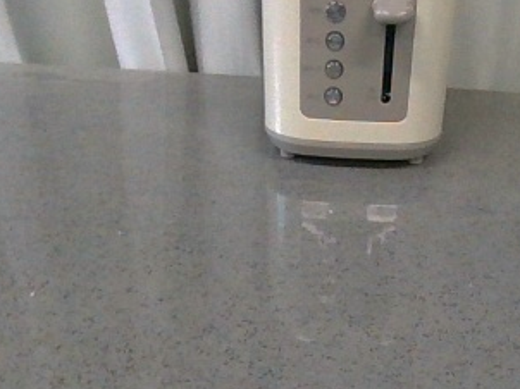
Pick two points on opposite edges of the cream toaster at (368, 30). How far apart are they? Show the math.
Actual size ≈ 14.0 cm
Edges: (263, 27), (449, 34)
Apparent size = √((449 − 263)² + (34 − 27)²) = 186 px
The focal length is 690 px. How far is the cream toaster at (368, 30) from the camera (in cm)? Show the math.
Distance = focal length × actual size ÷ apparent size = 690 × 14.0 ÷ 186 = 51.9 cm
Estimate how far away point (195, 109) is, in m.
0.697
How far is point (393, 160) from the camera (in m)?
0.589
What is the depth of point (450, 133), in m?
0.661
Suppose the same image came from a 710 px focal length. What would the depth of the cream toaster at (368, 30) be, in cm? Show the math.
Distance = focal length × actual size ÷ apparent size = 710 × 14.0 ÷ 186 = 53.4 cm
